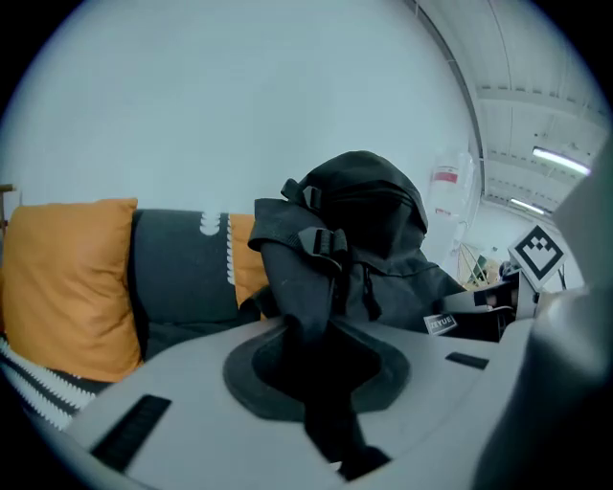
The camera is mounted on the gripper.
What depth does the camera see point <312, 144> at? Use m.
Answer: It's 0.396 m away.
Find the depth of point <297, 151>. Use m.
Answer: Somewhere near 0.385 m.
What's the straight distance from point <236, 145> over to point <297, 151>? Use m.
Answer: Best guess: 0.173 m.
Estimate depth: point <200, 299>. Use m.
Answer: I'd say 0.314 m.
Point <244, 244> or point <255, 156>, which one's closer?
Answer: Point <244, 244> is closest.
